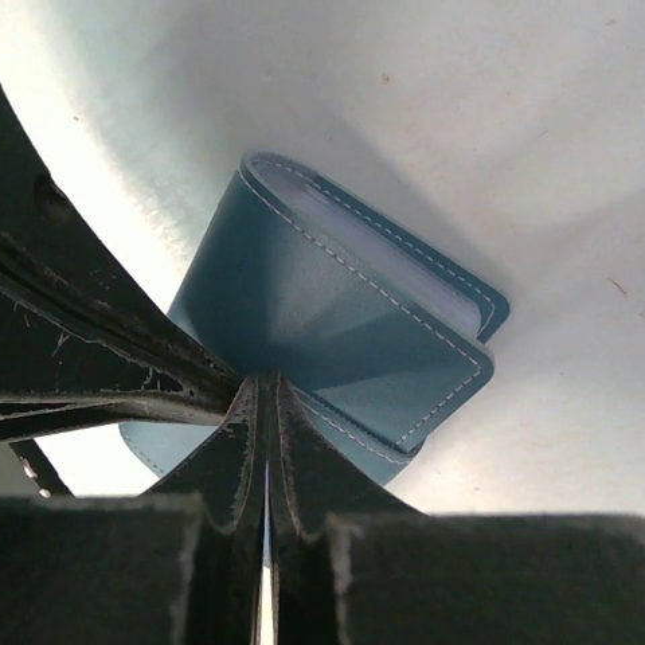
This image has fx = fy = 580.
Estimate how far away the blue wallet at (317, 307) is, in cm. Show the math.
Actual size ~ 7.3 cm
Edges: (205, 234), (462, 402)
Size in pixels = sqrt((462 - 205)**2 + (402 - 234)**2) = 307 px
Distance = focal length * actual size / size in pixels = 580 * 7.3 / 307 = 13.8 cm
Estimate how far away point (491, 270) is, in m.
0.140
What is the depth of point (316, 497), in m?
0.076
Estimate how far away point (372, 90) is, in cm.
13.3
